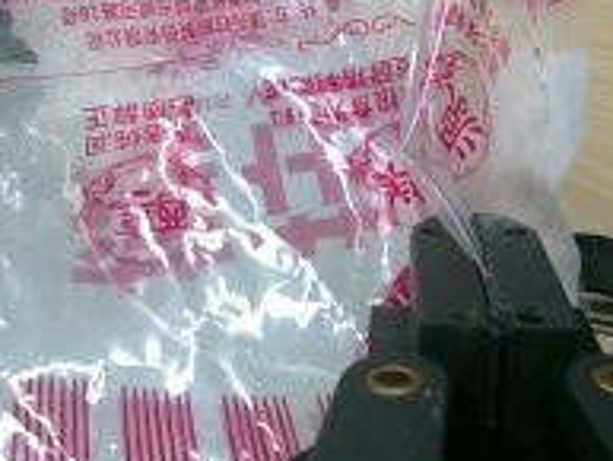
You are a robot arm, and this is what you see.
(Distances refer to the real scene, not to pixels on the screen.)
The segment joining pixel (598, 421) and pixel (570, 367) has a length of 1.3 cm.
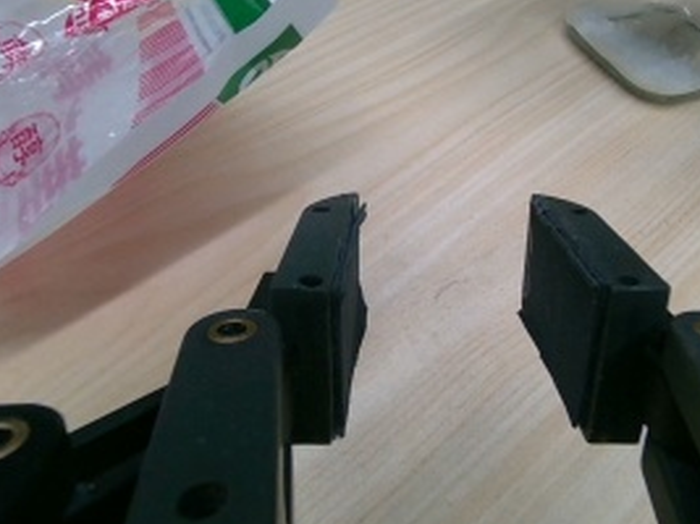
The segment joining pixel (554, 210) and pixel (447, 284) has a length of 7.3 cm.
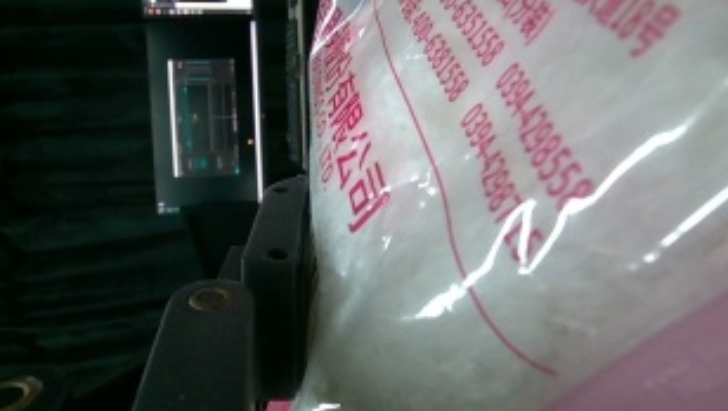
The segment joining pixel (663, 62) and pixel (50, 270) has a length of 214.3 cm.
